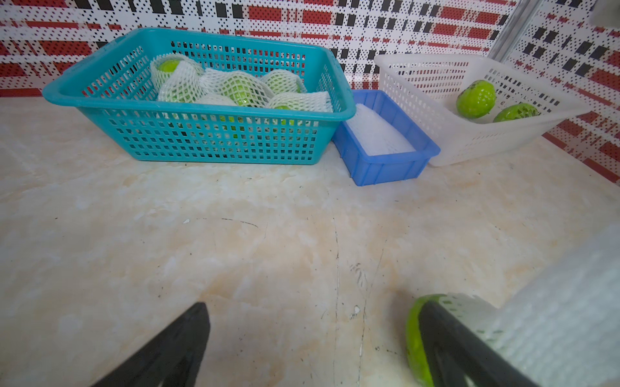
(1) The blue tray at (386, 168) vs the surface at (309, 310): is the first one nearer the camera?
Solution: No
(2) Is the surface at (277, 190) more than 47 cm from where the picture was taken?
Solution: No
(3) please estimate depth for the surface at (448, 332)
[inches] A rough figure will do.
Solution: 3 in
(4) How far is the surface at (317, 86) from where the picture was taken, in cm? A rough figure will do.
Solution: 45 cm
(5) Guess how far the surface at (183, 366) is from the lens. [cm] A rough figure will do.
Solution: 8 cm
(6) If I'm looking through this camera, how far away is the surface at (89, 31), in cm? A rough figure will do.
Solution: 39 cm
